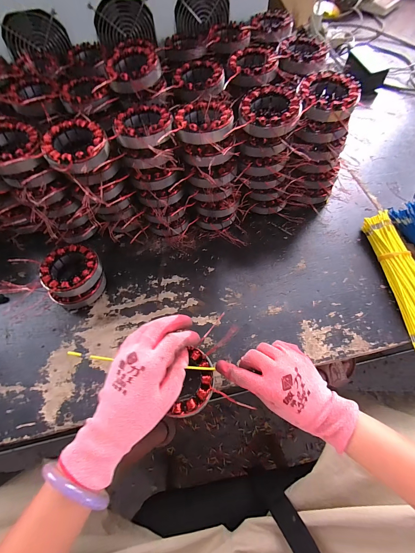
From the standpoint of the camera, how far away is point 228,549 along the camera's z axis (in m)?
0.333

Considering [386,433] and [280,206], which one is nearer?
[386,433]

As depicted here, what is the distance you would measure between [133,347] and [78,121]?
0.334 m

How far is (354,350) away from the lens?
0.366 meters

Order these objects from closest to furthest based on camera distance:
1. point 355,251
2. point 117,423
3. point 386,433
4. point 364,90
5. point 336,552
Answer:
point 117,423 < point 386,433 < point 336,552 < point 355,251 < point 364,90

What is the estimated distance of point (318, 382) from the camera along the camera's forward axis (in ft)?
0.978

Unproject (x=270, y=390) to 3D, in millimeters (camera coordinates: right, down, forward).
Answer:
(70, 128, 282)

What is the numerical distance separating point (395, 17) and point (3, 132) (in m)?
1.398

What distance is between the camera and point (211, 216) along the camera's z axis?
1.506ft

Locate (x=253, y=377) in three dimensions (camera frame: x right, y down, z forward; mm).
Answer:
(54, 118, 294)

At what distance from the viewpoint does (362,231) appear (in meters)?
0.466

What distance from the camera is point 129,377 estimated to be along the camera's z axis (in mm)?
253

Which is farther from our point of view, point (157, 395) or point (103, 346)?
point (103, 346)

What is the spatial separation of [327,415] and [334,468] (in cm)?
15.1

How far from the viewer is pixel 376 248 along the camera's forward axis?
0.436m

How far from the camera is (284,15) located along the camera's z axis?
0.528 metres

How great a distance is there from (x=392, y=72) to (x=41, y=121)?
983 millimetres

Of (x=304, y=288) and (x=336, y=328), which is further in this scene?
(x=304, y=288)

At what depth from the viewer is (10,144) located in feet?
1.230

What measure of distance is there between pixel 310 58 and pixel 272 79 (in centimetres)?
6.6

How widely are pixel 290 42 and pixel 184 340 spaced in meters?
0.552

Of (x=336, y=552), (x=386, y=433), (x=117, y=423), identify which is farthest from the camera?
(x=336, y=552)

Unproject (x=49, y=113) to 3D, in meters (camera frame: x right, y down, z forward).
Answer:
(-0.264, -0.273, 0.420)
